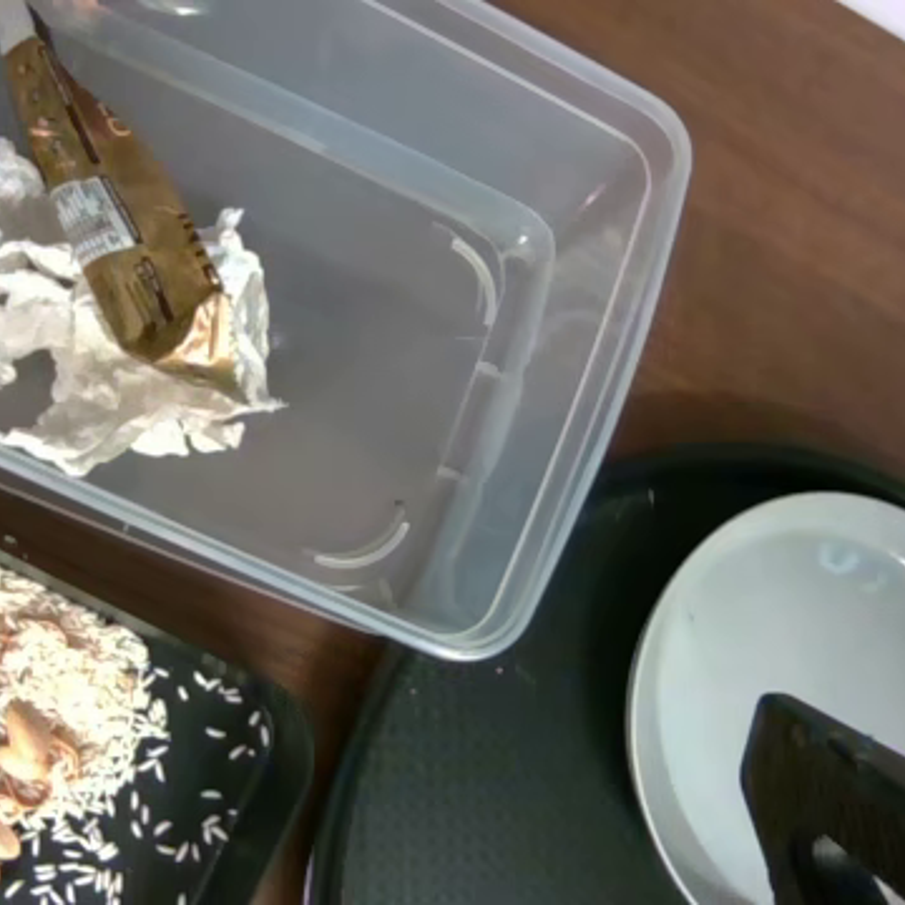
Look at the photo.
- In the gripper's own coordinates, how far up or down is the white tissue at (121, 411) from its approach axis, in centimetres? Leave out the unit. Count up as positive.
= -3.1
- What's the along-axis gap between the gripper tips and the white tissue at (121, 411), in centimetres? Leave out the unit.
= 17.1
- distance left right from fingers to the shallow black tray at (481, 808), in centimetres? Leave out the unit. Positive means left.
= -4.7
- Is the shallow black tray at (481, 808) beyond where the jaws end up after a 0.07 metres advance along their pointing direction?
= Yes.
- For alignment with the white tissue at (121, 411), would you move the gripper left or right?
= left
